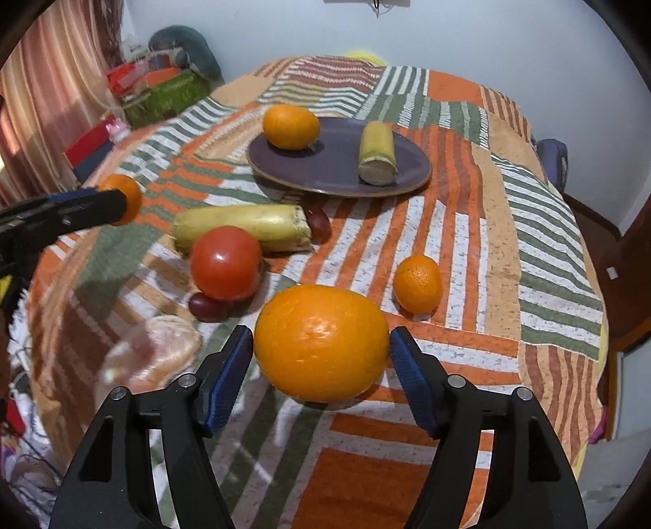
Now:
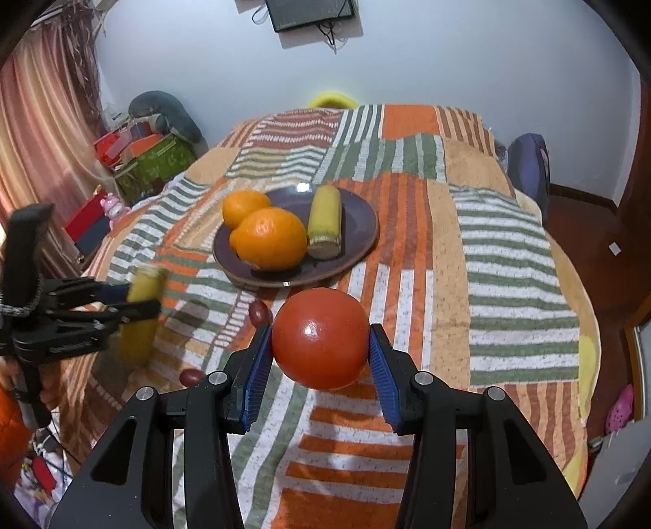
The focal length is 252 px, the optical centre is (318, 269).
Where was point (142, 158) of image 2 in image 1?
[156, 90]
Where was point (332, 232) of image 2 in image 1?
[390, 156]
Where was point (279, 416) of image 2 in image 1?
hidden
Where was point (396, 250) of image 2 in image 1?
[451, 191]
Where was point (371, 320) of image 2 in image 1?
[426, 254]
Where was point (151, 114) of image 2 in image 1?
[172, 48]
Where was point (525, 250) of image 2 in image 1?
[561, 228]
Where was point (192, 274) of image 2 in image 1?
[215, 184]
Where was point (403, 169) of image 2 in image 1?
[450, 127]
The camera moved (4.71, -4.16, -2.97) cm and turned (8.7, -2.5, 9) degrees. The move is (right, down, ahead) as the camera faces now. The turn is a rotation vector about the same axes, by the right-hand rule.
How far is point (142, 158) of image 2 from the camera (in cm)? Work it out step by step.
In image 1: (156, 90)
Lens distortion: too large to triangulate
Depth by eye ≈ 110.6 cm
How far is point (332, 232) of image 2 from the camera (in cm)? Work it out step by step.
In image 1: (390, 156)
Lens distortion: too large to triangulate
Depth by eye ≈ 24.4 cm
